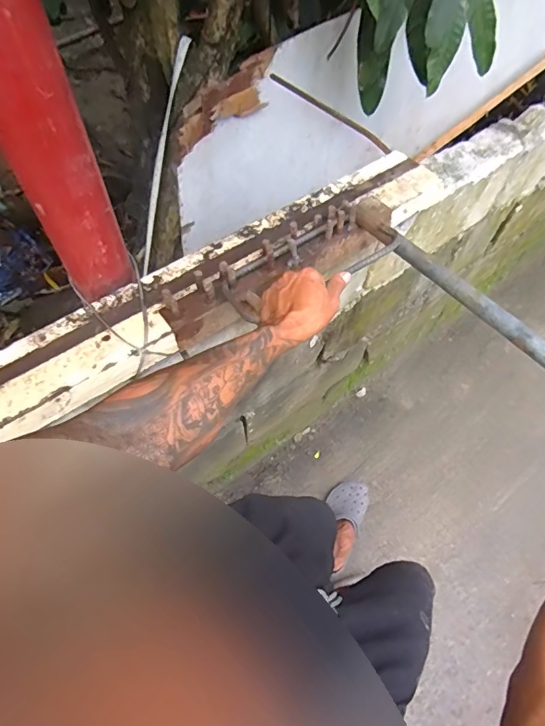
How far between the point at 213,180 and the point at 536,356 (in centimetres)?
93.0

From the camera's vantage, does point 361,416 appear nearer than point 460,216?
No

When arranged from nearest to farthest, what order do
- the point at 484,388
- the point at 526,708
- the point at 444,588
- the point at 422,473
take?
1. the point at 526,708
2. the point at 444,588
3. the point at 422,473
4. the point at 484,388

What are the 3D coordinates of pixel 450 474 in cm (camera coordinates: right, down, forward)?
(55.7, 35.0, 142.1)

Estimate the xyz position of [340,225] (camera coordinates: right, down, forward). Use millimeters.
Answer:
(105, -210, 716)

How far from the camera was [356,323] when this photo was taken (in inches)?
42.62

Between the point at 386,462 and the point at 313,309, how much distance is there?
101.8cm

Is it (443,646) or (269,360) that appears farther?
(443,646)

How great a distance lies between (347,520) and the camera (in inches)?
50.29

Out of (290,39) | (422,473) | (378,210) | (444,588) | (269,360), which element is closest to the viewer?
(269,360)

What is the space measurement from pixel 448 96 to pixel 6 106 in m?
1.831

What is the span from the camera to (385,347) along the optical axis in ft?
4.491

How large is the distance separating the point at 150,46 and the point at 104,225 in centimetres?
68.7

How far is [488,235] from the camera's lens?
1.200 meters

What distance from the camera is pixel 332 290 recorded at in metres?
0.588

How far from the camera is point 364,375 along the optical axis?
1426 millimetres

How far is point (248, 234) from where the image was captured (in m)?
0.749

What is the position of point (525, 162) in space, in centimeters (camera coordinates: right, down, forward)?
(53.9, -42.6, 99.5)

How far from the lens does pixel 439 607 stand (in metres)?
1.267

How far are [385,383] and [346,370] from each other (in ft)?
1.038

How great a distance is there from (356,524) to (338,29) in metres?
1.294

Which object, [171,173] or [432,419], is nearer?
[171,173]

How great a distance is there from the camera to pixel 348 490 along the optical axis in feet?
4.417
